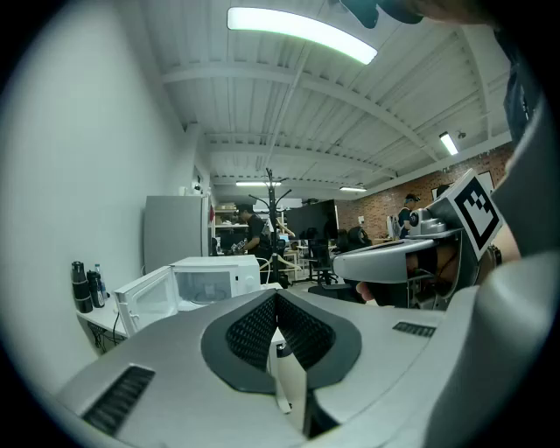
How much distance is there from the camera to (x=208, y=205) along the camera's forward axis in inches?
41.47

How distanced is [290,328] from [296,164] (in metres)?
3.61

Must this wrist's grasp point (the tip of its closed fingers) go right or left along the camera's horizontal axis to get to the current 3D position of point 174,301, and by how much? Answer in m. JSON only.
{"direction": "left", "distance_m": 0.504}

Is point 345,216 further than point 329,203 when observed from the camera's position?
Yes

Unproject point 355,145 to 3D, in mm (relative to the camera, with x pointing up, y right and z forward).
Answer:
(1747, 1736, 2490)

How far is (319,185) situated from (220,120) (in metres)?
3.55

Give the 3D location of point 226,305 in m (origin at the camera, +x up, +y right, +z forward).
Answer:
(-0.054, -0.034, 0.075)

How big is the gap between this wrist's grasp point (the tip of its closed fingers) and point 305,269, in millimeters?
3463

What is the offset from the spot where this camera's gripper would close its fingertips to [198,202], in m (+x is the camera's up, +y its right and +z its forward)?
(0.223, -0.672, 0.882)

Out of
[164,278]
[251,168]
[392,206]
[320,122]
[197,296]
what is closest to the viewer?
[164,278]

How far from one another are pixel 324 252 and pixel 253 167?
2.80 metres

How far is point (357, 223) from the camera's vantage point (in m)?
4.95

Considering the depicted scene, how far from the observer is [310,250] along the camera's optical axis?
2.93 m

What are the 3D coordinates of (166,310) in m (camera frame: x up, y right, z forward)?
(-0.376, -0.480, 0.405)

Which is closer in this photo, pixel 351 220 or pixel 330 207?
pixel 330 207

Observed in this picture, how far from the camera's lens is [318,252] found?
2.80 m

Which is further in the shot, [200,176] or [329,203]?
[329,203]

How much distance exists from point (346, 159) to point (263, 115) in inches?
93.26

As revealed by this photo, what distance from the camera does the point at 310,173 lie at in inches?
151.30

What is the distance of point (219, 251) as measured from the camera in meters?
3.16

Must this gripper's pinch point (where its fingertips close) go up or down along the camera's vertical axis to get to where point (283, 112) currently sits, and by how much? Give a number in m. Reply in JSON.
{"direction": "up", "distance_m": 1.523}

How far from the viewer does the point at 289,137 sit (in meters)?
2.32

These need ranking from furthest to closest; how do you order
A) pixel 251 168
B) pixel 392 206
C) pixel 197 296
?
pixel 392 206
pixel 251 168
pixel 197 296

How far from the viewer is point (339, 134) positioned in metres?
2.16

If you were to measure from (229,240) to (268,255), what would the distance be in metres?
2.34

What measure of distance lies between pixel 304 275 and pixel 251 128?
333.7 cm

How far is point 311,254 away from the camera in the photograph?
2952 millimetres
